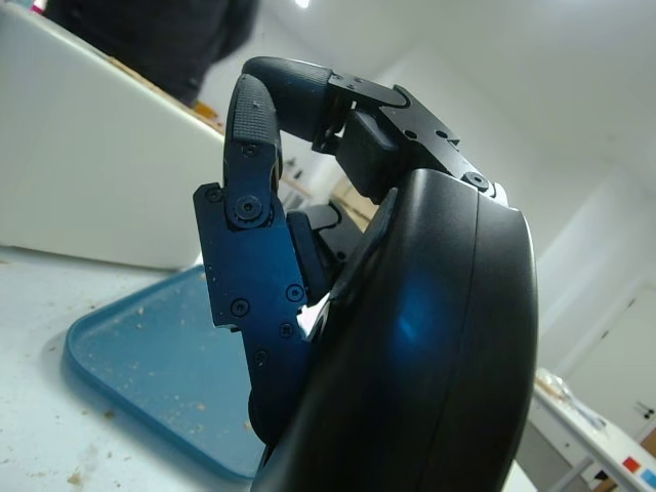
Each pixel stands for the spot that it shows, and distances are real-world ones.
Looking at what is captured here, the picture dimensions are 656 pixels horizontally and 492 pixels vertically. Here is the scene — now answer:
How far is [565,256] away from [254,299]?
3699mm

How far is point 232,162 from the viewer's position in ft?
0.253

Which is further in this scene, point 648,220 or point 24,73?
point 648,220

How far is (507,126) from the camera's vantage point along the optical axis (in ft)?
9.863

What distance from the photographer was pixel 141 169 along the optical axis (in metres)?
0.280

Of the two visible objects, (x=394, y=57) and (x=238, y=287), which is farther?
(x=394, y=57)

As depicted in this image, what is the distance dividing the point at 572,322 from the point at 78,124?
155.85 inches

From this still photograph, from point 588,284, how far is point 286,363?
3925mm

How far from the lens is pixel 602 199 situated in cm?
282.8

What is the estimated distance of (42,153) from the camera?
218 mm

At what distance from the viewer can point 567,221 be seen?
9.318ft

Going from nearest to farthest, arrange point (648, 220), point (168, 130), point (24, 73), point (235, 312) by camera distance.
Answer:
point (235, 312) < point (24, 73) < point (168, 130) < point (648, 220)

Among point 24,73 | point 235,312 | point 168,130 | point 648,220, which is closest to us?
point 235,312

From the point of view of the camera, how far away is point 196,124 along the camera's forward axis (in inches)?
11.42

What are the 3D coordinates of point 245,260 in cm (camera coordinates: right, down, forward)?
(-1.7, 0.5, 7.3)

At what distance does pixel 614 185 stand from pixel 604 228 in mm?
408

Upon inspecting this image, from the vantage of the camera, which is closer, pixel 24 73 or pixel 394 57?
pixel 24 73

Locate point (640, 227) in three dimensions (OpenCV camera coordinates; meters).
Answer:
(3.107, -0.132, 2.879)

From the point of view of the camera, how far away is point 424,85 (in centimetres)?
292.6

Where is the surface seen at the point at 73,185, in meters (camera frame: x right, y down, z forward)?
(-0.197, -0.045, 0.246)

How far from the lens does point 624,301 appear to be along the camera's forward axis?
9.730 feet

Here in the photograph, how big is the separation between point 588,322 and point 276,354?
4.041 metres

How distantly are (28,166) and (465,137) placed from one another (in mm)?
3390
